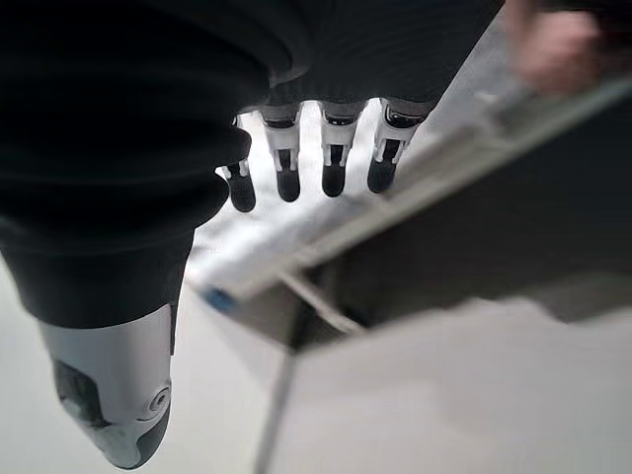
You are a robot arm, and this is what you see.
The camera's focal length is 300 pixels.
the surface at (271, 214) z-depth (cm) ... 71.2
